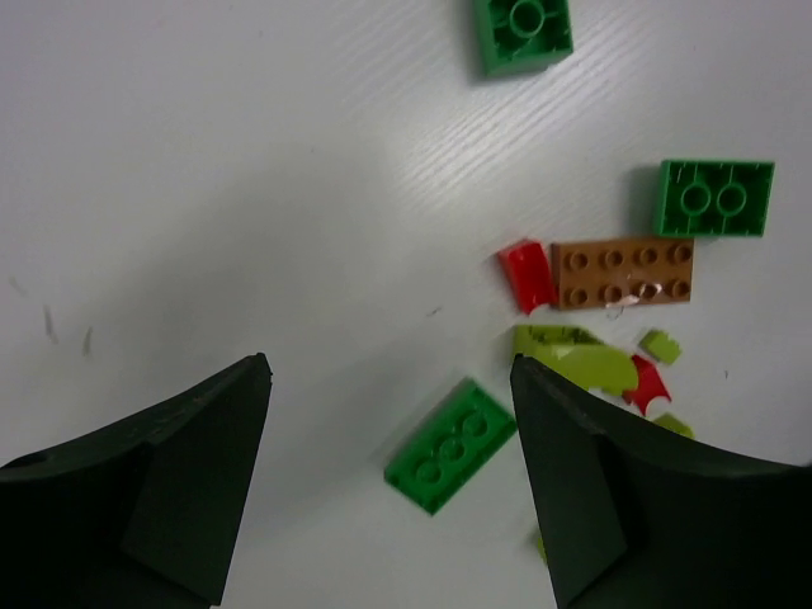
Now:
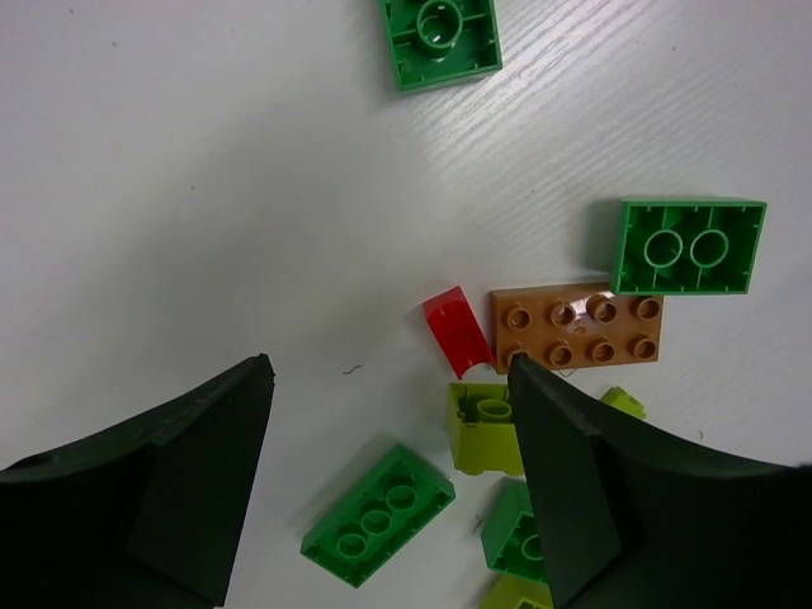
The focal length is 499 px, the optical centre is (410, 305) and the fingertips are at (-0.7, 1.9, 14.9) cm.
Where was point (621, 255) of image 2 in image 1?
[663, 203]
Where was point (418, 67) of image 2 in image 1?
[509, 50]
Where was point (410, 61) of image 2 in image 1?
[503, 46]
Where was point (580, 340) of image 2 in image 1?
[628, 281]
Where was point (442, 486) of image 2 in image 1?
[510, 416]
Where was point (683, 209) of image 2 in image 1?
[710, 167]
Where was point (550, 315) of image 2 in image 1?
[603, 258]
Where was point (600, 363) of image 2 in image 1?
[644, 302]
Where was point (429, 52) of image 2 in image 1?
[517, 40]
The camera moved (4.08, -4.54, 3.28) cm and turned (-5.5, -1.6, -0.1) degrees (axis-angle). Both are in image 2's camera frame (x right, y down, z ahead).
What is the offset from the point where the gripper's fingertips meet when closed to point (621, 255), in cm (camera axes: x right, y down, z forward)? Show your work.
In image 1: (663, 203)
Lens distortion: small
With the camera's turn undone = (663, 203) rotated by (5.5, 1.6, 0.1) degrees = (688, 150)
Shift in y = 150 - 255 = -105 px
Pixels from centre = 150 - 305 = -155 px
Depth = (focal length * move down - pixels from centre * move ahead) / shift = (499 * (-4.54) - (-155) * 3.28) / (-105) = (-2265.46 - (-508.4)) / (-105) = -1757.06 / (-105) = 16.7 cm
Right of the camera = (x - centre x) * depth / focal length = (621 - 410) * 16.7 / 499 = 7.1 cm
Down from the camera = (y - centre y) * depth / focal length = (255 - 305) * 16.7 / 499 = -1.7 cm
From the fingertips = (right, down, depth) - fingertips = (7.1, -1.7, 16.7) - (-0.7, 1.9, 14.9) = (7.8, -3.6, 1.8) cm
Would closing now pinch that exact spot? no
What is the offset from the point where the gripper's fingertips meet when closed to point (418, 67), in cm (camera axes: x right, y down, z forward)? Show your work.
In image 1: (509, 50)
Lens distortion: small
With the camera's turn undone = (509, 50) rotated by (5.5, 1.6, 0.1) degrees = (530, -15)
Shift in x = 530 - 418 = 112 px
Pixels from centre = 530 - 410 = 120 px
Depth = (focal length * move right - pixels from centre * move ahead) / shift = (499 * 4.08 - 120 * 3.28) / 112 = (2035.92 - 393.6) / 112 = 1642.32 / 112 = 14.7 cm
Right of the camera = (x - centre x) * depth / focal length = (418 - 410) * 14.7 / 499 = 0.2 cm
Down from the camera = (y - centre y) * depth / focal length = (67 - 305) * 14.7 / 499 = -7.0 cm
From the fingertips = (right, down, depth) - fingertips = (0.2, -7.0, 14.7) - (-0.7, 1.9, 14.9) = (0.9, -8.9, -0.2) cm
Would closing now pinch that exact spot? no
